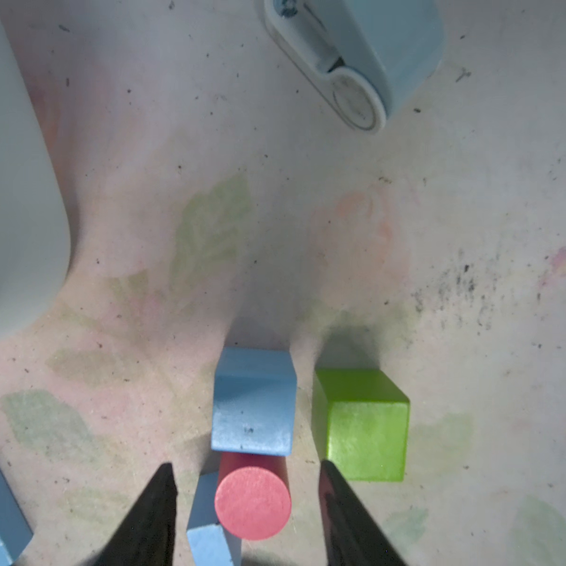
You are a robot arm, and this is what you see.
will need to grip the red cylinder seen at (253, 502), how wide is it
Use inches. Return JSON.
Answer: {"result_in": 1.1}
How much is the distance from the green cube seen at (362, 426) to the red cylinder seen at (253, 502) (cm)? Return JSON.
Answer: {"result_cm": 4.9}
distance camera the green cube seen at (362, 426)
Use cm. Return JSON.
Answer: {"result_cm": 11.5}
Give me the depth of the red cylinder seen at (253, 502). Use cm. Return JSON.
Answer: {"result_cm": 12.2}
